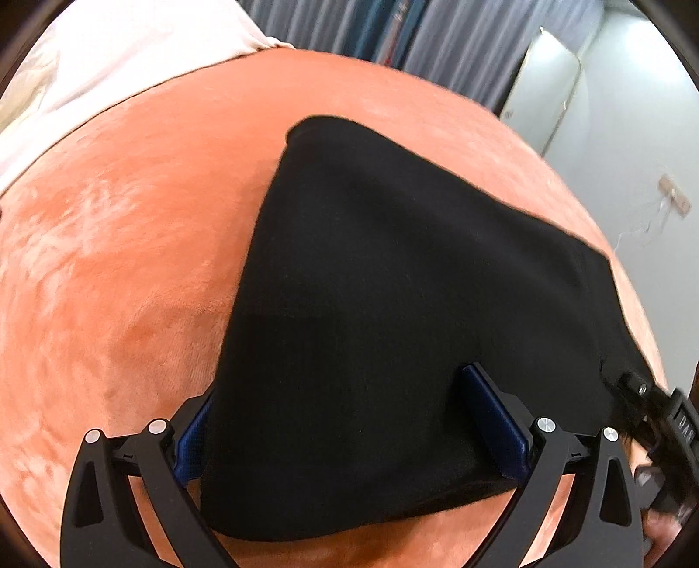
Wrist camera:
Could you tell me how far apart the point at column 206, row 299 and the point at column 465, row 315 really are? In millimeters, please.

125 millimeters

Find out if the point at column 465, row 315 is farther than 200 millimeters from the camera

Nope

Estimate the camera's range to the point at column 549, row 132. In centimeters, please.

147.8 centimeters

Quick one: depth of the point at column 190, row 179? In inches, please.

6.5 inches

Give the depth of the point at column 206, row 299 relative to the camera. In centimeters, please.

11.7 centimeters

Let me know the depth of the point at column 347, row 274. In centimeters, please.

10.8 centimeters

